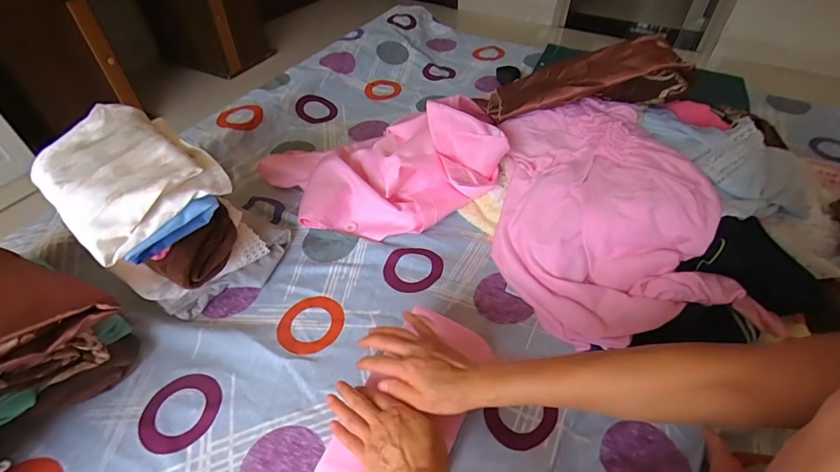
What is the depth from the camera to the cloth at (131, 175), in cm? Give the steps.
Edge pixels: (85, 247), (205, 151)
Physical span across the line of sight ≈ 19.9 cm
Span in the image = √((205 - 85)² + (247 - 151)²) = 154 px
Focal length ≈ 410 px
Depth = focal length × physical span / span in the image = 410 × 19.9 / 154 = 53.0 cm
